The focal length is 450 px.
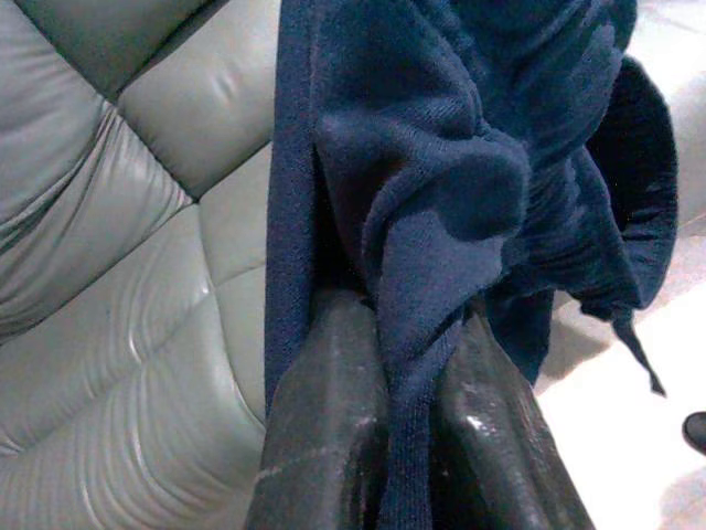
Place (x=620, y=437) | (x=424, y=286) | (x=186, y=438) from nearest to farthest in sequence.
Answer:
(x=424, y=286)
(x=186, y=438)
(x=620, y=437)

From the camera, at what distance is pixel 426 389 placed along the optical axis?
6.3cm

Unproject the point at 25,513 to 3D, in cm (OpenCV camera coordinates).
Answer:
(-42.9, 32.9, 58.3)

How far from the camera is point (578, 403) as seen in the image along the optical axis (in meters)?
0.756

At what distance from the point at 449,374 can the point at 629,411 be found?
0.816 m

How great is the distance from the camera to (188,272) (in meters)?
0.739

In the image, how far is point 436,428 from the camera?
6.1 cm

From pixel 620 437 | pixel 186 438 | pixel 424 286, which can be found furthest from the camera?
pixel 620 437

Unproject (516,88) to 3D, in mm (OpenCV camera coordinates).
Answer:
(34, -36, 93)

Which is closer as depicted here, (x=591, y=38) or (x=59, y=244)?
(x=591, y=38)

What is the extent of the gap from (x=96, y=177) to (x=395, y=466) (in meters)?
0.932

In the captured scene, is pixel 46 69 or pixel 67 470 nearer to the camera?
pixel 67 470

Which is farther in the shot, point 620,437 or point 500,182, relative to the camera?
point 620,437

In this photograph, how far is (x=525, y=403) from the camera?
6.1 centimetres

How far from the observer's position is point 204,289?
0.702m

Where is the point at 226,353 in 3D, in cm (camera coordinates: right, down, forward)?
(-16.8, 12.0, 58.5)

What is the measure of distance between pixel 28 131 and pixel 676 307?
116.0 centimetres

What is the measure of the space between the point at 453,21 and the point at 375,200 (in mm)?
34

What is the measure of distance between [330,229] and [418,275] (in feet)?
0.082

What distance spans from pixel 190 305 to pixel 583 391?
0.669 metres

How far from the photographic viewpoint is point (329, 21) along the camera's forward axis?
73 mm

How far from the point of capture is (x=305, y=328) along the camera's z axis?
83 mm

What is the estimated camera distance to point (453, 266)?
0.071 meters
